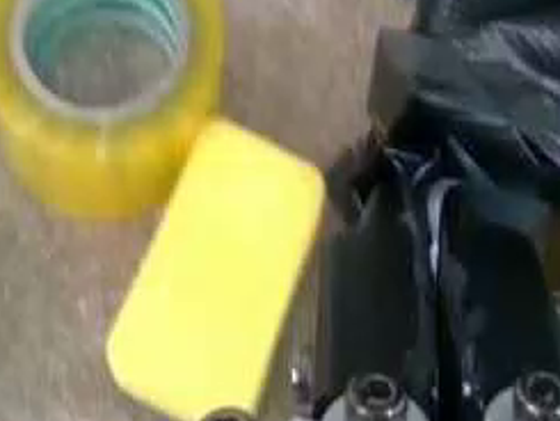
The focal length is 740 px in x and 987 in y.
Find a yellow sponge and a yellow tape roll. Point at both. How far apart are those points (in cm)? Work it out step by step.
Yellow sponge: at (193, 339), depth ≈ 33.5 cm
Yellow tape roll: at (94, 159), depth ≈ 35.2 cm
Difference across the image ≈ 8.0 cm
Depth difference = 35.2 - 33.5 = 1.7 cm
Total distance = sqrt(difference across the image^2 + depth difference^2) = sqrt(8.0^2 + 1.7^2) = 8.2 cm
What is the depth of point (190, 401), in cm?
32.6
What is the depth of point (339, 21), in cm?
46.4
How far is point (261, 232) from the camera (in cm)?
36.2
